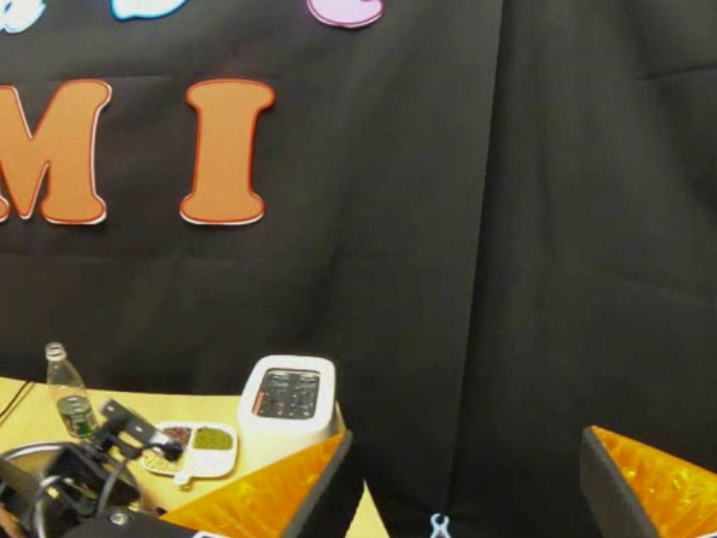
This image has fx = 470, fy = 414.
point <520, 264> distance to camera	789mm
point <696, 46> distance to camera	407mm
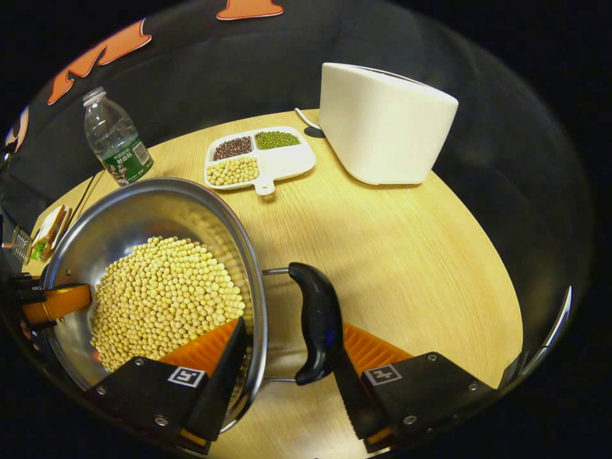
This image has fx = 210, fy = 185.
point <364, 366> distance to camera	72mm
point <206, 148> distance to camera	310mm
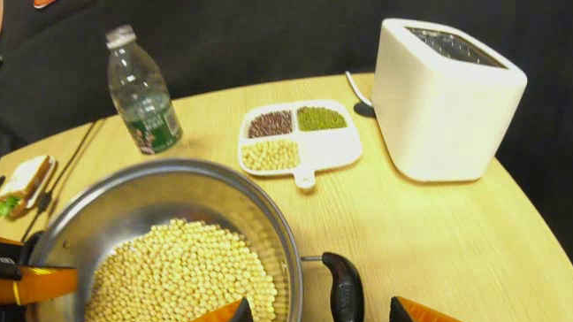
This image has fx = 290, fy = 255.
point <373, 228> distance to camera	247mm
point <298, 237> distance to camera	250mm
